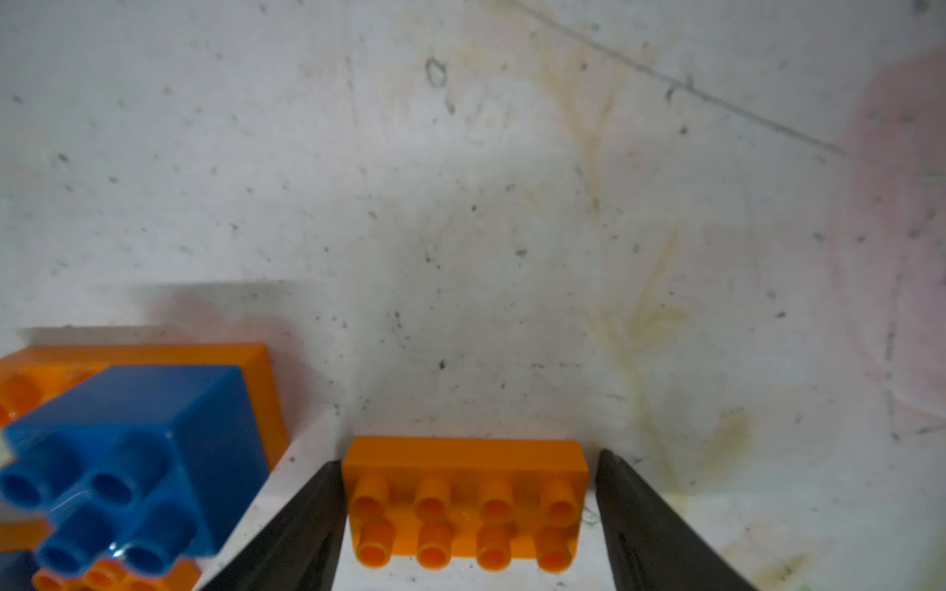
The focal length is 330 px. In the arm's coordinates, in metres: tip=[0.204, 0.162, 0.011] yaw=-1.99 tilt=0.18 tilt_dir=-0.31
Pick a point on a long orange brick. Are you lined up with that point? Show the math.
Long orange brick: pixel (466, 506)
Where the gripper would land: (470, 478)
Offset right in the picture ~ -0.001 m
Offset up in the picture ~ -0.001 m
Picture right, in the arm's axes = (cos(yaw), sin(yaw)) = (cos(-1.99), sin(-1.99)) = (-0.407, -0.913)
Picture up, in the arm's axes = (-sin(yaw), cos(yaw)) = (0.913, -0.407)
Move = offset right * picture right + offset up * picture up = -0.001 * (-0.407, -0.913) + (-0.001) * (0.913, -0.407) = (-0.001, 0.001) m
Goal = tip + move = (0.204, 0.162) + (-0.001, 0.001) = (0.203, 0.163) m
Length of the move = sqrt((-0.001)**2 + 0.001**2) = 0.001 m
Lined up (within 0.02 m)? 0.001 < 0.02, so yes
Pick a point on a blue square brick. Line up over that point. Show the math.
Blue square brick: pixel (153, 435)
Where the gripper would land: (470, 478)
Offset right in the picture ~ -0.056 m
Offset up in the picture ~ 0.035 m
Picture right, in the arm's axes = (cos(yaw), sin(yaw)) = (cos(-1.99), sin(-1.99)) = (-0.407, -0.913)
Picture up, in the arm's axes = (-sin(yaw), cos(yaw)) = (0.913, -0.407)
Move = offset right * picture right + offset up * picture up = -0.056 * (-0.407, -0.913) + 0.035 * (0.913, -0.407) = (0.055, 0.037) m
Goal = tip + move = (0.204, 0.162) + (0.055, 0.037) = (0.259, 0.199) m
Length of the move = sqrt(0.055**2 + 0.037**2) = 0.066 m
Lined up before moving (within 0.02 m)? 0.066 >= 0.02, so no
